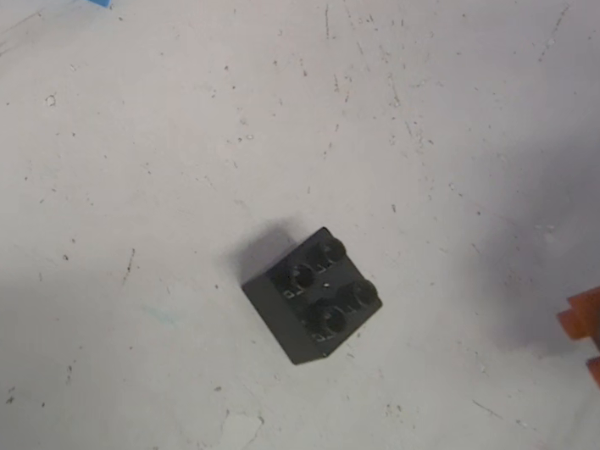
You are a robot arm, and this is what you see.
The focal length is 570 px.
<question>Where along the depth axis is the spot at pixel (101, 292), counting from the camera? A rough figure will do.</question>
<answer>~19 cm</answer>
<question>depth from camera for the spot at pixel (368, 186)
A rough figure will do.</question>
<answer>~26 cm</answer>
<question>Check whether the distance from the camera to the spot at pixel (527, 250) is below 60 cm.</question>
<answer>yes</answer>
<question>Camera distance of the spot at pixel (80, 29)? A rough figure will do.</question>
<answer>~22 cm</answer>
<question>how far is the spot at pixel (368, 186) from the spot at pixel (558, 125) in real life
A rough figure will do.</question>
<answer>~12 cm</answer>
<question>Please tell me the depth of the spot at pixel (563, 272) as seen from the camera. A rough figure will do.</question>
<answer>~30 cm</answer>
